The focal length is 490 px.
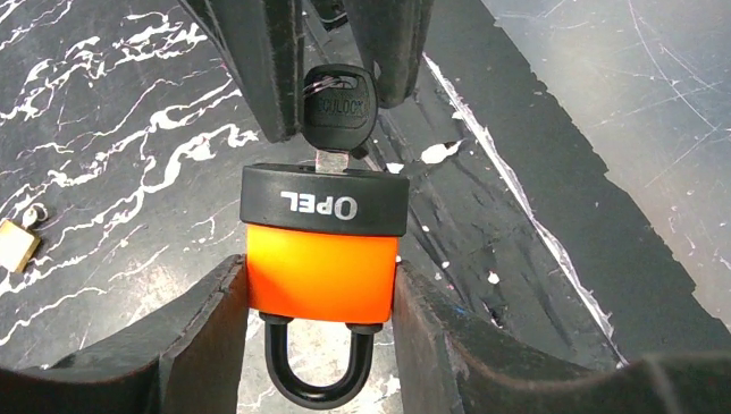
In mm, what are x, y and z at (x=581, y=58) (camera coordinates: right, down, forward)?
(142, -98, 336)

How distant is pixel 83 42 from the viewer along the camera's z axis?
420 mm

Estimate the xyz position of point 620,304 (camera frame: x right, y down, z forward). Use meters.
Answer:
(0.145, 0.056, 0.291)

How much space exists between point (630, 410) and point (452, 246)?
0.284 metres

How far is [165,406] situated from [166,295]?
11.75 inches

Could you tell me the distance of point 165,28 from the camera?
0.407m

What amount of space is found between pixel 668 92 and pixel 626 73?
0.027m

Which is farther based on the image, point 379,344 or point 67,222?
point 67,222

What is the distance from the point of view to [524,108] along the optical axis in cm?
33.2

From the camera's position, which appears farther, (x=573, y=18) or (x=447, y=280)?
(x=573, y=18)

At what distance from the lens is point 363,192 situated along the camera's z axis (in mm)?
127

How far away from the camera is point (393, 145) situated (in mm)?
347

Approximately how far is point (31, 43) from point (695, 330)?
56.1 centimetres

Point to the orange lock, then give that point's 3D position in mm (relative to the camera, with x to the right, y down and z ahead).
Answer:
[320, 260], at (-12, 14, 130)

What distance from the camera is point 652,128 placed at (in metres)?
0.316

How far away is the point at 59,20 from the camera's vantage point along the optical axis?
0.433 metres

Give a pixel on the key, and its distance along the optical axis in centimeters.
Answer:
(341, 103), 13.1 centimeters

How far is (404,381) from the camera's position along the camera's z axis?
120mm

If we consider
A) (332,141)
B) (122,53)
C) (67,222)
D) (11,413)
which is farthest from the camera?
(122,53)
